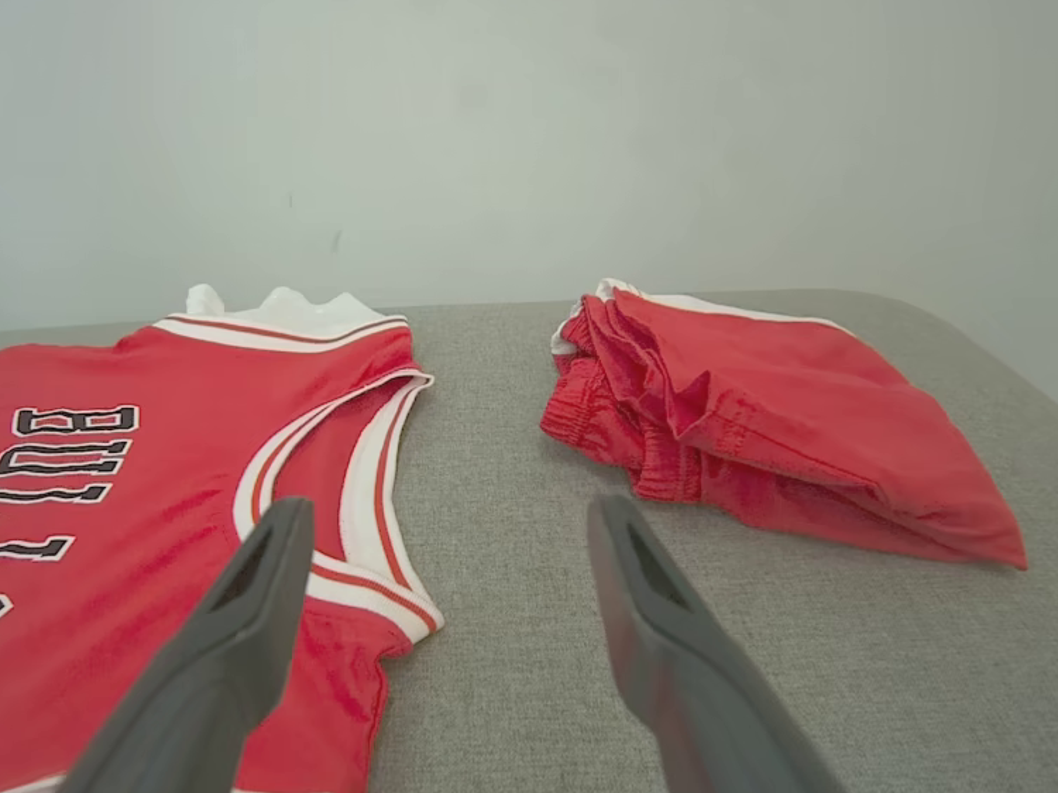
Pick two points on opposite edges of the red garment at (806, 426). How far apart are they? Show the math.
Physical size ≈ 16.2 cm
Endpoints: (558, 380), (978, 459)
Size in the image = √((978 - 558)² + (459 - 380)²) = 427 px
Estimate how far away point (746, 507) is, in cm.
25.8
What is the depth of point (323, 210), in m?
0.572
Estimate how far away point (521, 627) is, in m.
0.229
